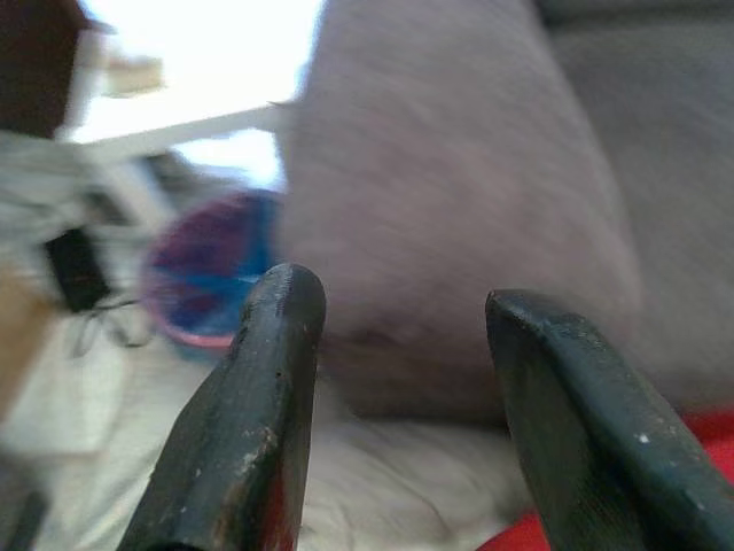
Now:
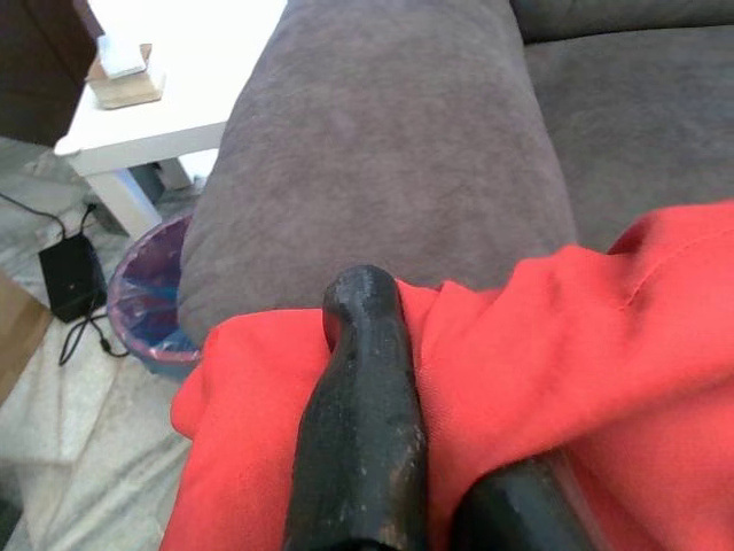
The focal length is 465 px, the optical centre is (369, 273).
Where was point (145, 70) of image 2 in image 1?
[157, 60]
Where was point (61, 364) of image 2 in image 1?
[77, 356]
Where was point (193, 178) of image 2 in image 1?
[196, 167]
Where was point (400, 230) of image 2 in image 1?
[495, 211]
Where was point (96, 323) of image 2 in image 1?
[111, 313]
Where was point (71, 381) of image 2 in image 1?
[88, 373]
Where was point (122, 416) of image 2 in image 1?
[143, 404]
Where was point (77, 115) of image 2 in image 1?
[88, 103]
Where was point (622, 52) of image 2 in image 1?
[635, 44]
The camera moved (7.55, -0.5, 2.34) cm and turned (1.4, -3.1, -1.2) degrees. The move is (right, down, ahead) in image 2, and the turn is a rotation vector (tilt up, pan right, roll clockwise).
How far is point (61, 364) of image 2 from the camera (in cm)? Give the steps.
In image 1: (77, 356)
Lens distortion: small
With the camera's turn undone = (77, 356) rotated by (-1.4, 3.1, 1.2) degrees = (108, 359)
Parallax in x = 108 - 61 = 47 px
Pixels from centre = 108 - 369 = -261 px
Depth = (focal length * move right - pixels from centre * move ahead) / parallax = (465 * 7.55 - (-261) * 2.34) / 47 = (3510.75 - (-610.74)) / 47 = 4121.49 / 47 = 87.7 cm
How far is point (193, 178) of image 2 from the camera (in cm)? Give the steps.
In image 1: (196, 167)
Lens distortion: small
With the camera's turn undone = (196, 167) rotated by (-1.4, 3.1, 1.2) degrees = (227, 177)
Parallax in x = 227 - 193 = 34 px
Pixels from centre = 227 - 369 = -142 px
Depth = (focal length * move right - pixels from centre * move ahead) / parallax = (465 * 7.55 - (-142) * 2.34) / 34 = (3510.75 - (-332.28)) / 34 = 3843.03 / 34 = 113.0 cm
